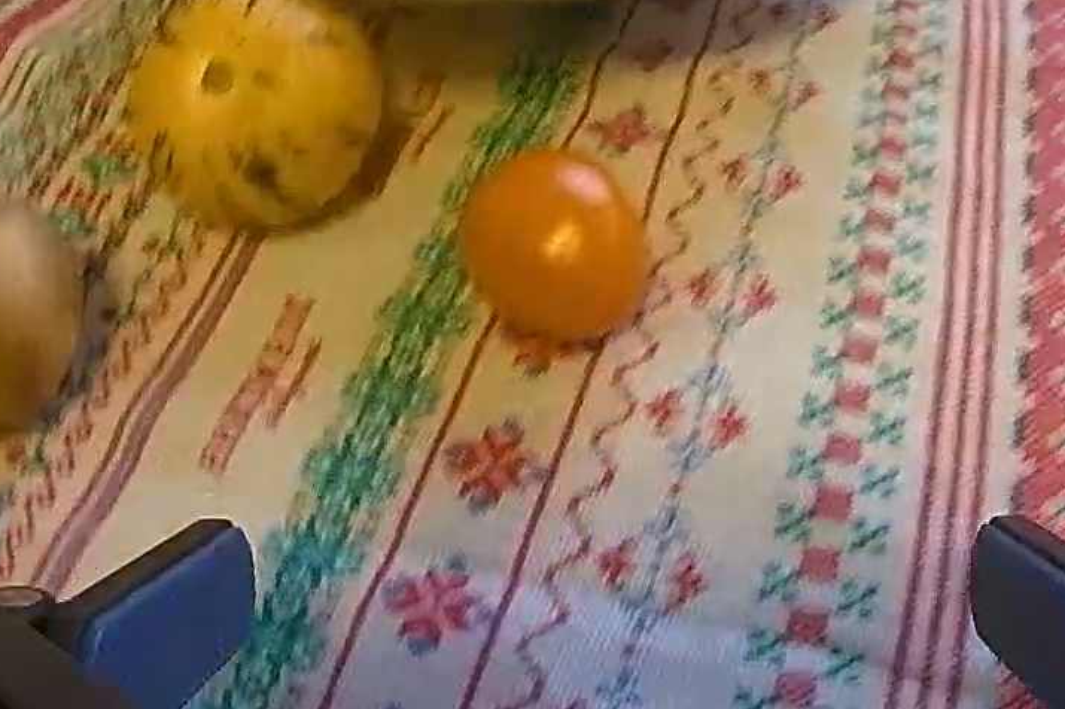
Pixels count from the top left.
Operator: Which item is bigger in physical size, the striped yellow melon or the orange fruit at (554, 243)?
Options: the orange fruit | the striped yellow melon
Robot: the striped yellow melon
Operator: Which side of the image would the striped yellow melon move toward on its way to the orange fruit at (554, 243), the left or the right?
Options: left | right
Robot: right
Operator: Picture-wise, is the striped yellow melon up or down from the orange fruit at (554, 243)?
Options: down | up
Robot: up
